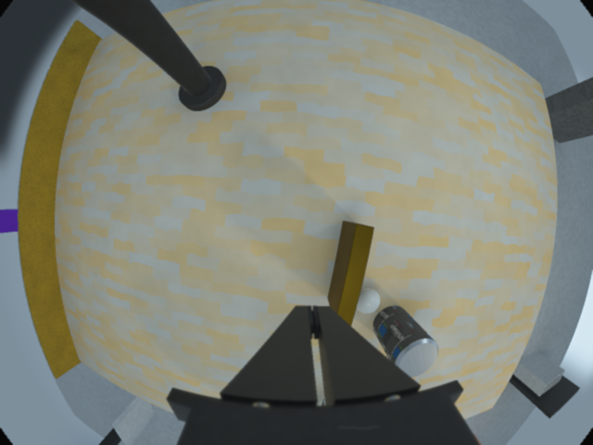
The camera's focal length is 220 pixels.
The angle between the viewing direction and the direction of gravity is 4 degrees.
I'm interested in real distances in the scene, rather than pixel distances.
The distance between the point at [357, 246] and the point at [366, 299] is 0.111 meters.
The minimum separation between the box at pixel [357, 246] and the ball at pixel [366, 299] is 0.019 meters.
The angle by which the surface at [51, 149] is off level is 90 degrees.
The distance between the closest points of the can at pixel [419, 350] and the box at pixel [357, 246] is 0.071 meters.
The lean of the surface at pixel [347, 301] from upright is 90 degrees.
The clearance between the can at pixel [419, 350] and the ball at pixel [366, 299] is 0.020 meters.
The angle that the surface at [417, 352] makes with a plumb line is 90 degrees.
